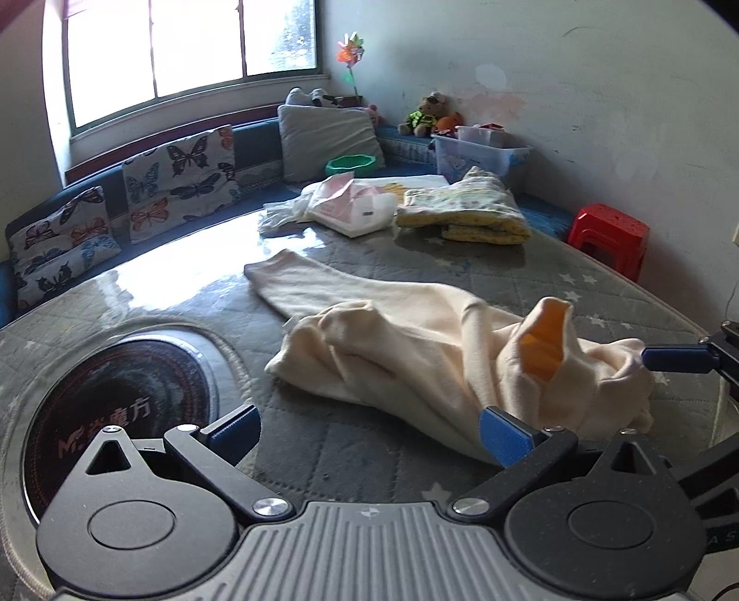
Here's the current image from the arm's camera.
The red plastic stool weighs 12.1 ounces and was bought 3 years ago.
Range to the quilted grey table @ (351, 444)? ~225 mm
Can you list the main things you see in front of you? I see a table with a cream cloth, a folded yellowish cloth, a pink and white package and a round dark panel, plus a blue bench with cushions, a clear tub, soft toys, a pinwheel and a red stool.
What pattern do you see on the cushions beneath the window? They have butterflies printed on a pale background.
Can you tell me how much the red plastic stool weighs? The red plastic stool weighs 12.1 ounces.
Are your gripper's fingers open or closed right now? They are open.
